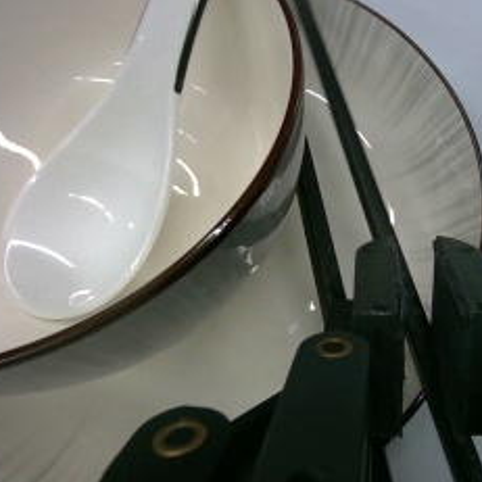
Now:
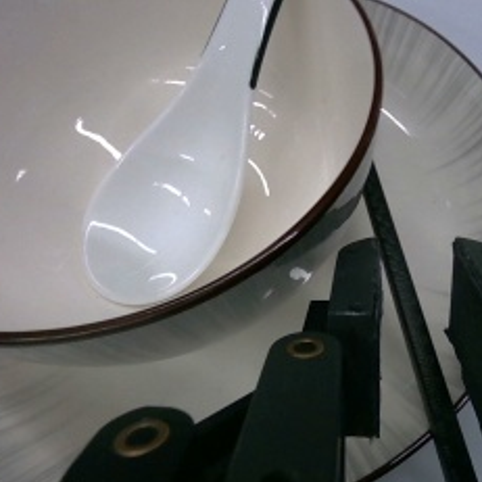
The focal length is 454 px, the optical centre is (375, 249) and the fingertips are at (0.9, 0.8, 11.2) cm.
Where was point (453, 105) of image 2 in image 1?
[414, 109]
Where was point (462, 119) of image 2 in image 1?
[422, 125]
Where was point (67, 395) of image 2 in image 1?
out of view
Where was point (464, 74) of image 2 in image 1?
[426, 75]
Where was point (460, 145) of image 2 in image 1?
[420, 151]
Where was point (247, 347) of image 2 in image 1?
[186, 360]
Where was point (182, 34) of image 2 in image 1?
[107, 32]
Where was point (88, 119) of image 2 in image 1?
[8, 123]
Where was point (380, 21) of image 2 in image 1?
[343, 16]
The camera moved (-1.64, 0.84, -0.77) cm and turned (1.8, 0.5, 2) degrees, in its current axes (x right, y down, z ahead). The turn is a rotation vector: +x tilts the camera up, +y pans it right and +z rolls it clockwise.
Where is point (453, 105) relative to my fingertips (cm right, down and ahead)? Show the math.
Match in image 1: (414, 109)
Lens distortion: small
Without the rotation = (414, 109) rotated by (-1.8, -0.5, -2) degrees = (405, 123)
Parallax in x = 405 - 453 = -48 px
Pixels from centre = 405 - 375 = 30 px
Depth = (focal length * move right - pixels from centre * move ahead) / parallax = (454 * (-1.64) - 30 * (-0.77)) / (-48) = (-744.56 - (-23.1)) / (-48) = -721.46 / (-48) = 15.0 cm
Right of the camera = (x - centre x) * depth / focal length = (453 - 375) * 15.0 / 454 = 2.6 cm
Down from the camera = (y - centre y) * depth / focal length = (105 - 249) * 15.0 / 454 = -4.8 cm
Offset = (right, down, depth) - fingertips = (2.6, -4.8, 15.0) - (0.9, 0.8, 11.2) = (1.7, -5.6, 3.8) cm
If I closed now, would that point be between the fingertips? no
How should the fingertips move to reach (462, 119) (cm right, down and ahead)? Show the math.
Match in image 1: (422, 125)
Lens distortion: small
Without the rotation = (422, 125) rotated by (-1.8, -0.5, -2) degrees = (414, 139)
Parallax in x = 414 - 462 = -48 px
Pixels from centre = 414 - 375 = 39 px
Depth = (focal length * move right - pixels from centre * move ahead) / parallax = (454 * (-1.64) - 39 * (-0.77)) / (-48) = (-744.56 - (-30.03)) / (-48) = -714.53 / (-48) = 14.9 cm
Right of the camera = (x - centre x) * depth / focal length = (462 - 375) * 14.9 / 454 = 2.9 cm
Down from the camera = (y - centre y) * depth / focal length = (119 - 249) * 14.9 / 454 = -4.3 cm
Offset = (right, down, depth) - fingertips = (2.9, -4.3, 14.9) - (0.9, 0.8, 11.2) = (2.0, -5.1, 3.7) cm
If I closed now, would that point be between the fingertips? no
